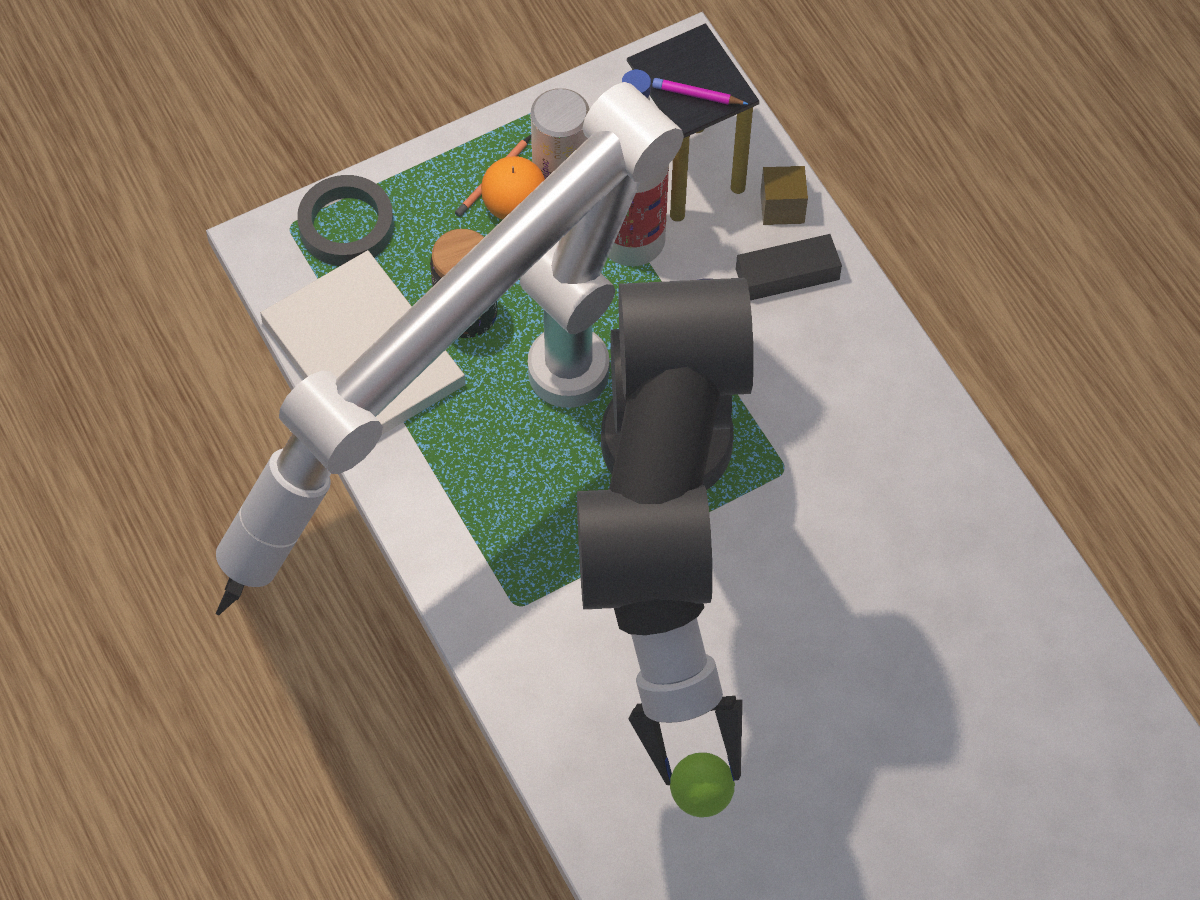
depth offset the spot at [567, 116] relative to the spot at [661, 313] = 1.6 feet
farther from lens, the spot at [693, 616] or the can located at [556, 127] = The can located at [556, 127]
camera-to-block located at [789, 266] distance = 9.5 feet
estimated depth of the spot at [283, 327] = 9.4 feet
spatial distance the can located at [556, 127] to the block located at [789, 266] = 1.0 feet
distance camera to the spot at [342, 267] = 9.5 feet
